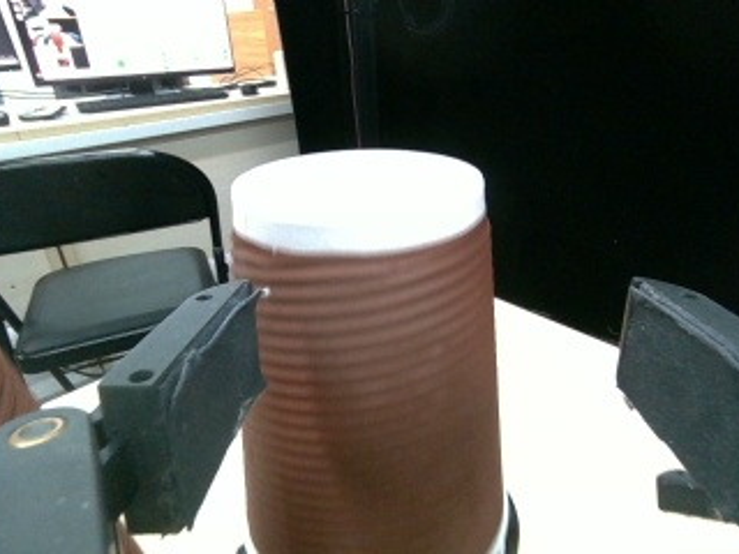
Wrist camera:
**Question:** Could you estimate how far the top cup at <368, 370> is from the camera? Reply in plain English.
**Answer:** The camera is 0.115 metres from the top cup at <368, 370>.

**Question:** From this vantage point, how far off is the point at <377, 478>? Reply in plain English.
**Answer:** It's about 0.124 metres away.

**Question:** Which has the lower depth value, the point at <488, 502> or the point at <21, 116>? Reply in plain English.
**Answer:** It's the point at <488, 502>.

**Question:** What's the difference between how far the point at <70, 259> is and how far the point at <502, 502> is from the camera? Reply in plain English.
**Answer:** The point at <70, 259> is farther by 1.274 metres.

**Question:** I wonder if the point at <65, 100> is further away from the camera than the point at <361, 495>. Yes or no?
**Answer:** yes

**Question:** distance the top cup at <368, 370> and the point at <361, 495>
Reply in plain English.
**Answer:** Approximately 0.036 metres.

